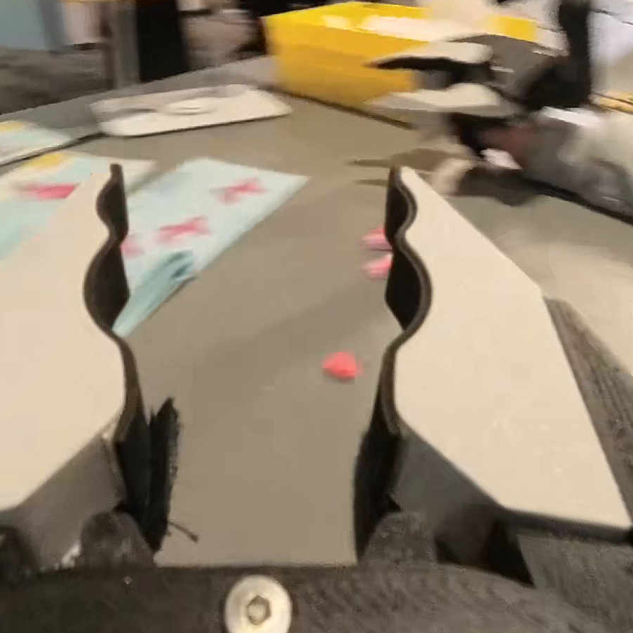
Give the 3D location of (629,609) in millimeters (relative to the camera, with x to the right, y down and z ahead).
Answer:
(29, 27, 63)

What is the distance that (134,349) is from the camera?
1.112 ft

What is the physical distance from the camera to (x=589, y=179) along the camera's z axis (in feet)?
1.639

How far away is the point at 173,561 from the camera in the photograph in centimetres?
24.4

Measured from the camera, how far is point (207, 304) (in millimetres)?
377

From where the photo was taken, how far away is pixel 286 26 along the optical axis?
0.713m

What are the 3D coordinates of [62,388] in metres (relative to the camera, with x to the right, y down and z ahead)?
(-0.035, 0.009, 0.075)

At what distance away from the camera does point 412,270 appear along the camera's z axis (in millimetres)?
103

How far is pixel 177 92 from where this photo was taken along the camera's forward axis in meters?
0.758

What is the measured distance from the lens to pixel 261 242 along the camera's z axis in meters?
0.442

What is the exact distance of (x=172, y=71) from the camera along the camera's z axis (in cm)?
295.4

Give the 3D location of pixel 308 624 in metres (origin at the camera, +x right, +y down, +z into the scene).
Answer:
(-0.001, 0.026, 0.055)
